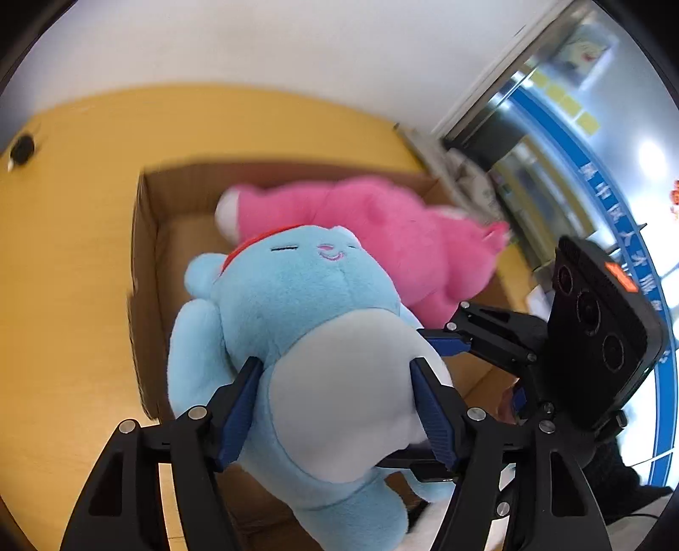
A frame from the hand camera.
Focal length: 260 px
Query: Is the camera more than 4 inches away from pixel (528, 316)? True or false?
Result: True.
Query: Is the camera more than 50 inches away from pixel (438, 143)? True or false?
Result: False.
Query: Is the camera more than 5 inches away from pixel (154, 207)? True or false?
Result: True.
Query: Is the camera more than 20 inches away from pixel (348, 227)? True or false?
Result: False.
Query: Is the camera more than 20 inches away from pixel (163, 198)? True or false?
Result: False.
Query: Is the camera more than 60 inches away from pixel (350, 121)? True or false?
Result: False.
